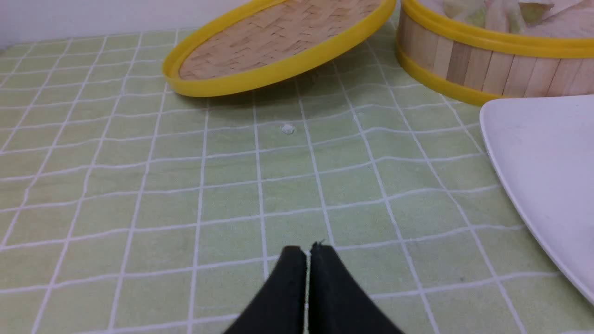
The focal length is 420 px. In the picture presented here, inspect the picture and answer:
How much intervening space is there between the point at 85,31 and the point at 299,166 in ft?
1.312

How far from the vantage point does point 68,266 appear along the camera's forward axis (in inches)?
11.36

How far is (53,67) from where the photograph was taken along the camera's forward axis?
1.642 ft

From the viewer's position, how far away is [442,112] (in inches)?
15.85

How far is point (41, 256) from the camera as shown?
297 mm

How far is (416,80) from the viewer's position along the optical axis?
1.467 ft

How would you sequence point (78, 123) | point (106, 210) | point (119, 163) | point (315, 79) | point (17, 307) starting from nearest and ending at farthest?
1. point (17, 307)
2. point (106, 210)
3. point (119, 163)
4. point (78, 123)
5. point (315, 79)

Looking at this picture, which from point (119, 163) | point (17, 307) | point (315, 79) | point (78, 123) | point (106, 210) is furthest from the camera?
point (315, 79)

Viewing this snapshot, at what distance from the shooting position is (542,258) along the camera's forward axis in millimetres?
273

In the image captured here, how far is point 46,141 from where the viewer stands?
0.394m

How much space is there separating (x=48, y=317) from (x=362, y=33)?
0.315 meters

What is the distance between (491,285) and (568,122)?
7.61 inches

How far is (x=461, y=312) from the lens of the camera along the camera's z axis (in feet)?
0.819

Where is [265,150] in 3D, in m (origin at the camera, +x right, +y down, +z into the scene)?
(-0.030, -0.019, 0.373)

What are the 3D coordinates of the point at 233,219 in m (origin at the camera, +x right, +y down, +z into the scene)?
(-0.049, 0.035, 0.313)

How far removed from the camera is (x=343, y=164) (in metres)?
0.351

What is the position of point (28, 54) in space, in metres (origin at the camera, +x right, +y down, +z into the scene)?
(-0.340, -0.148, 0.528)

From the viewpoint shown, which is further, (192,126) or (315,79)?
(315,79)

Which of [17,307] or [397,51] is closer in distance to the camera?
[17,307]

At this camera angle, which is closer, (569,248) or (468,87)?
(569,248)

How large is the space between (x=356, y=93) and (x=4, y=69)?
0.421 meters

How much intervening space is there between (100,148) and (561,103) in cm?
41.4

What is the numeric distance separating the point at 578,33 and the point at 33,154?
0.555m
